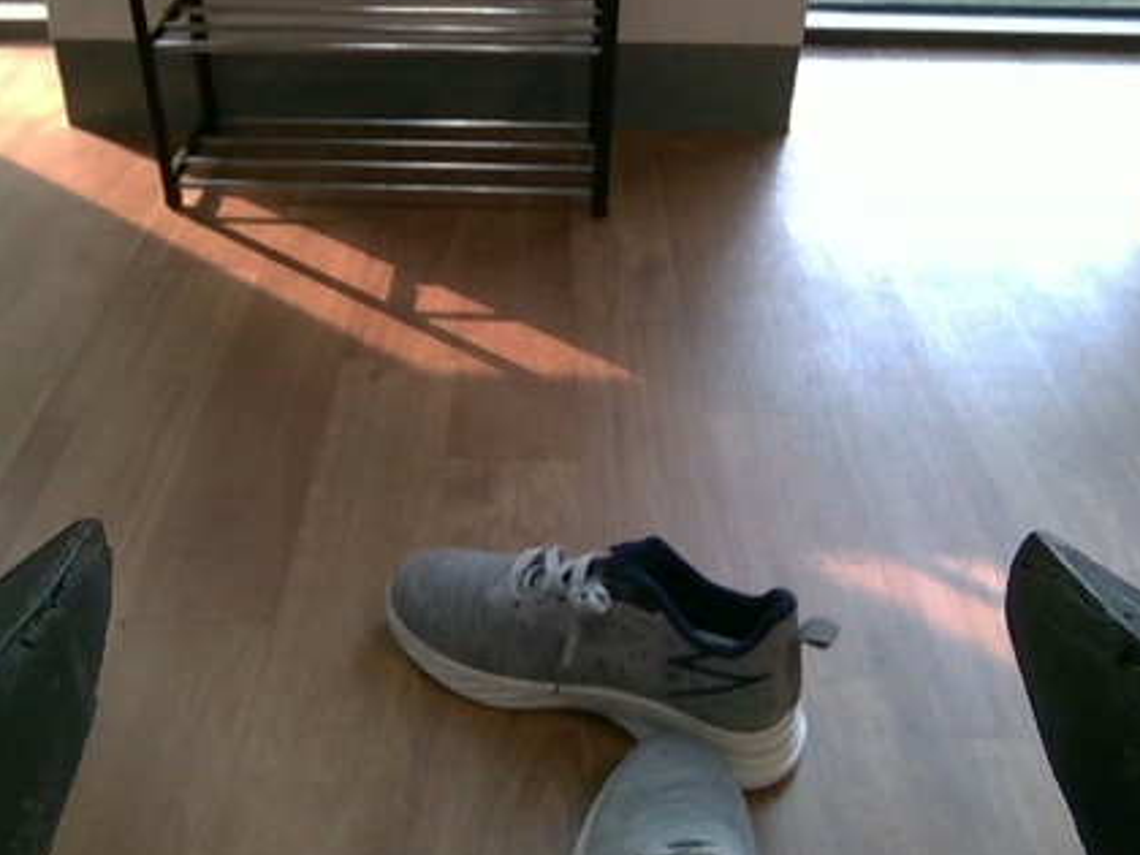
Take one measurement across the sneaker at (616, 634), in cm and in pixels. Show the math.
True span ~ 24.9 cm
Edge pixels: (404, 567), (800, 693)
Span in pixels = sqrt((800 - 404)**2 + (693 - 567)**2) = 416 px
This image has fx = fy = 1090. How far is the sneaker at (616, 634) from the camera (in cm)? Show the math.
Distance from the camera = focal length * true span / span in pixels = 1090 * 24.9 / 416 = 65.2 cm
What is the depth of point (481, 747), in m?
0.646
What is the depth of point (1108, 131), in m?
1.347
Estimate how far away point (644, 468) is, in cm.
84.1
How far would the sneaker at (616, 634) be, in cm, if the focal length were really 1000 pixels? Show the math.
Distance from the camera = focal length * true span / span in pixels = 1000 * 24.9 / 416 = 59.9 cm
